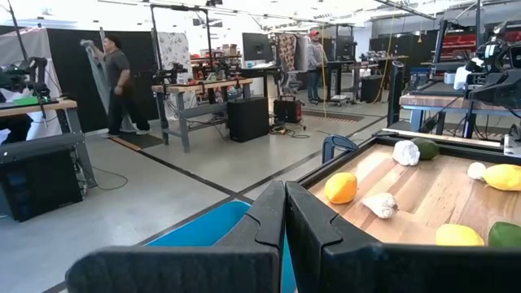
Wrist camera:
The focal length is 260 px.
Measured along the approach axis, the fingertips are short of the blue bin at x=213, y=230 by 18.1 centimetres.
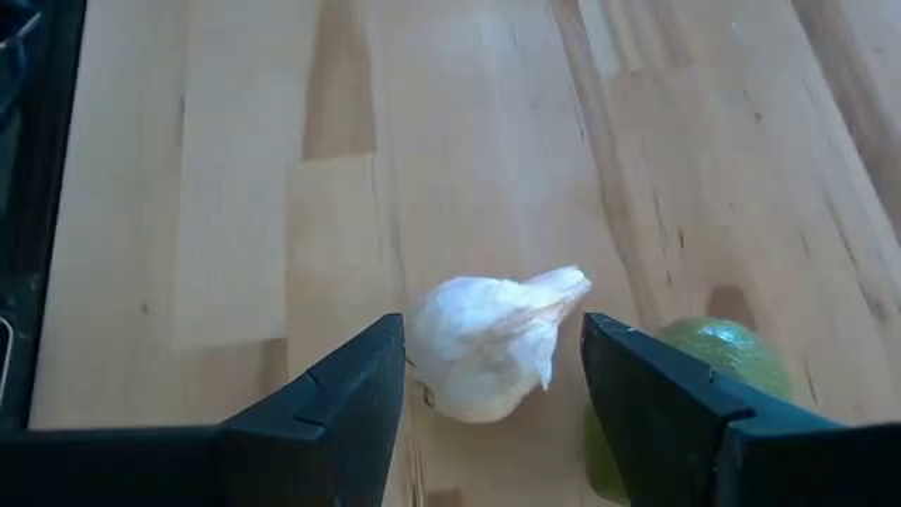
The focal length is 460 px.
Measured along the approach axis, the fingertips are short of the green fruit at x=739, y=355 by 0.6 centimetres.
